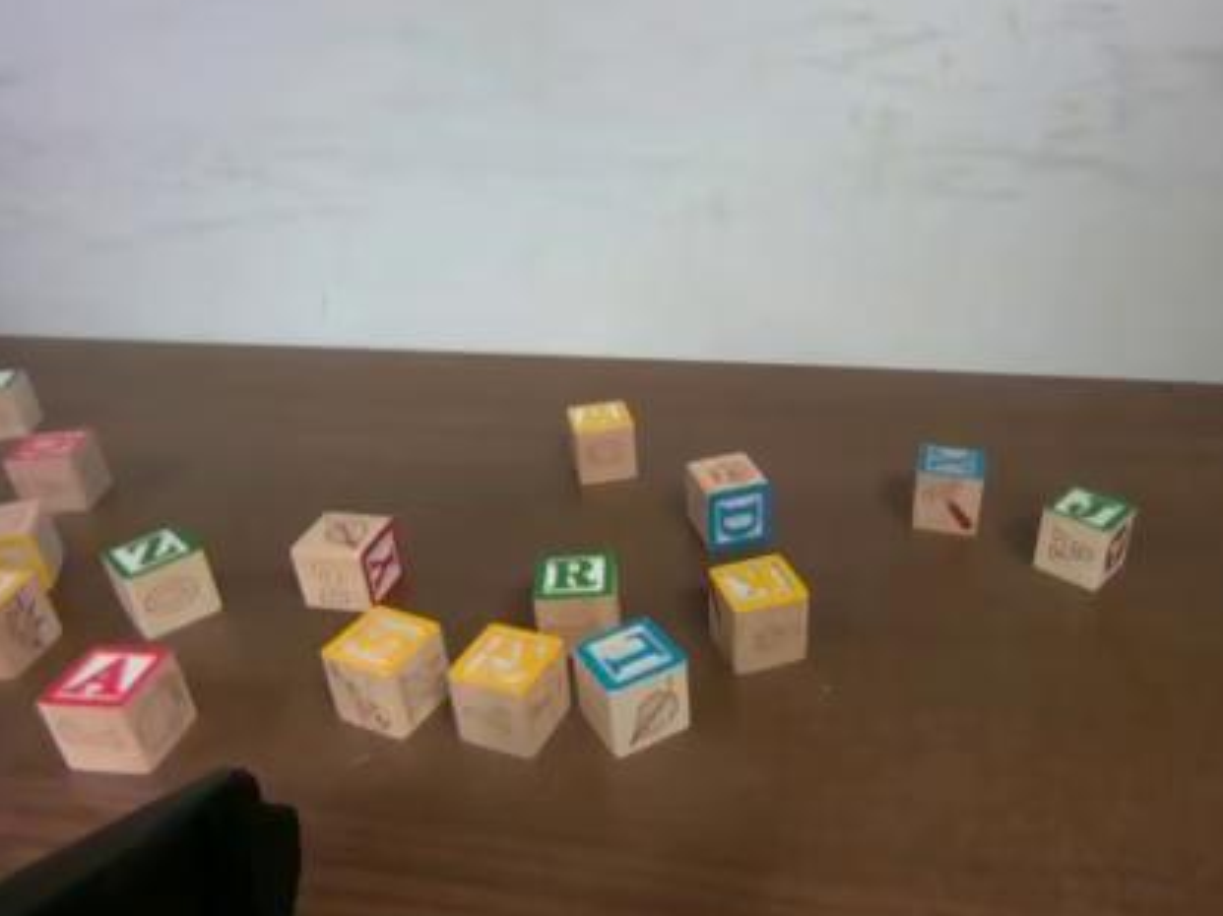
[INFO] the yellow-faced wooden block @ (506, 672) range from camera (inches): 12.9
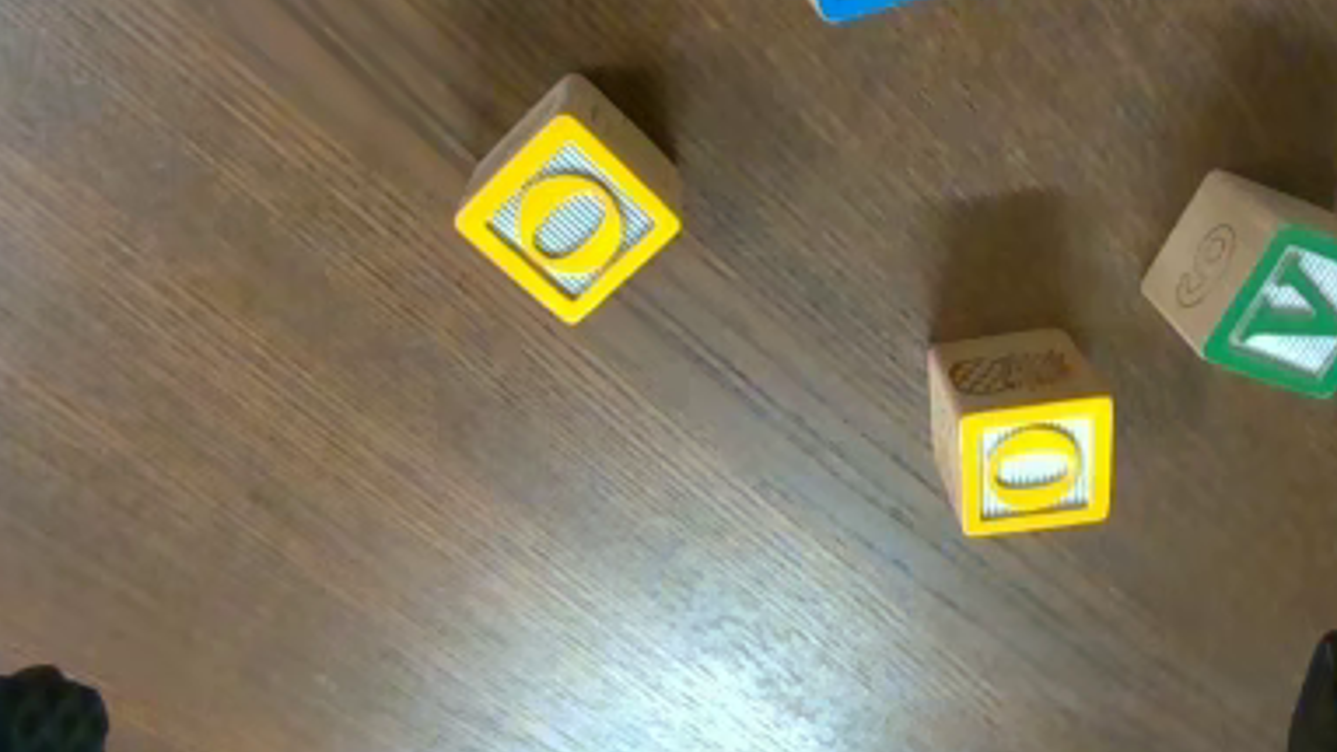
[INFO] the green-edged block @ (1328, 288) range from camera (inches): 8.3
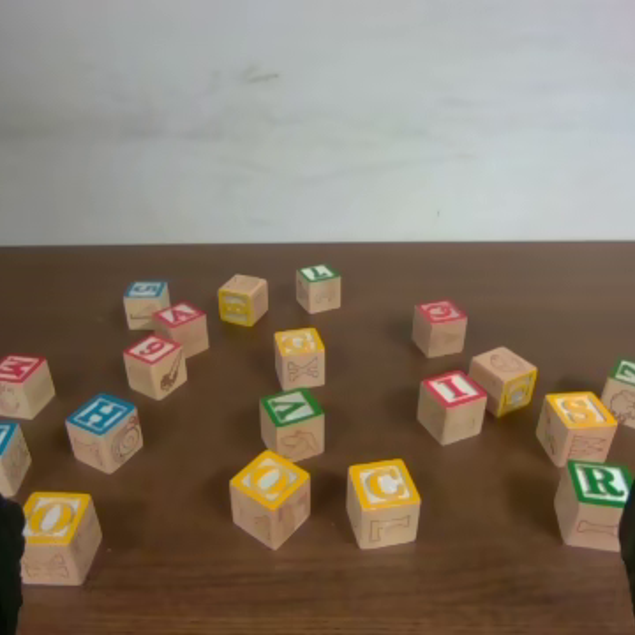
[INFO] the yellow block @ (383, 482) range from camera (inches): 11.5
